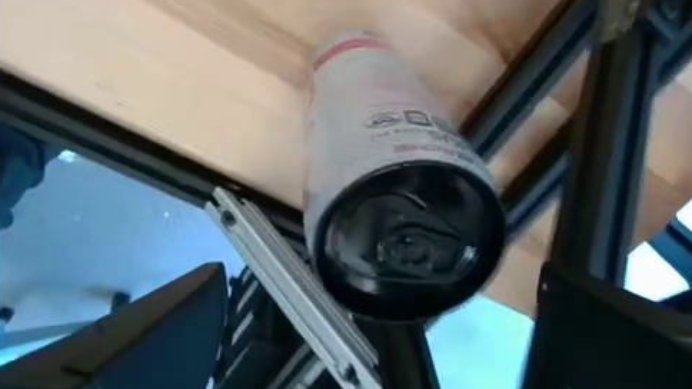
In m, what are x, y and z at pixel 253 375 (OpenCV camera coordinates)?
(-0.076, 0.149, 0.378)

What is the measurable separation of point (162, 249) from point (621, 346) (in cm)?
129.6

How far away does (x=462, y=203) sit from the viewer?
0.409ft

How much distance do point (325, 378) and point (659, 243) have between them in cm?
27.0

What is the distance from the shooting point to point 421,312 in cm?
13.7

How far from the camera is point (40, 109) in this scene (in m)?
0.25

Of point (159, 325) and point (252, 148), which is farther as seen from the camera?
point (252, 148)

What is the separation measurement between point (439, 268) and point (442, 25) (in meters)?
0.16

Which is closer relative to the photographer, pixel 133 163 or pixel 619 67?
pixel 619 67

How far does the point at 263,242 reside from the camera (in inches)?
11.14

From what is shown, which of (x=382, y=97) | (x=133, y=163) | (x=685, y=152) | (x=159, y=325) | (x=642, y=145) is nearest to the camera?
(x=159, y=325)

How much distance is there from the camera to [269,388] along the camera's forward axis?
0.36 m

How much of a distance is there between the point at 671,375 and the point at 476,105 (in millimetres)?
220

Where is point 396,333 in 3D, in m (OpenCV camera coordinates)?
(0.027, 0.075, 0.247)

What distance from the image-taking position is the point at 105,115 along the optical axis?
261 millimetres

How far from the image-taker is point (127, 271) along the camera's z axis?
4.184 feet

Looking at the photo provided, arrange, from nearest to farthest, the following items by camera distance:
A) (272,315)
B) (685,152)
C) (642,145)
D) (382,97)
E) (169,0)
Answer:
(382,97), (642,145), (169,0), (685,152), (272,315)

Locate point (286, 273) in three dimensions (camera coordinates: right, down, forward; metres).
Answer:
(-0.035, 0.047, 0.273)

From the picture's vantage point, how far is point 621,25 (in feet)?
0.65

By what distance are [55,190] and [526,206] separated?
45.74 inches

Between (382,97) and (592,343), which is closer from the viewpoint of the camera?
(592,343)

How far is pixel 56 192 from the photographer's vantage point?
1117mm

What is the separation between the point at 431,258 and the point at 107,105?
21.2 cm
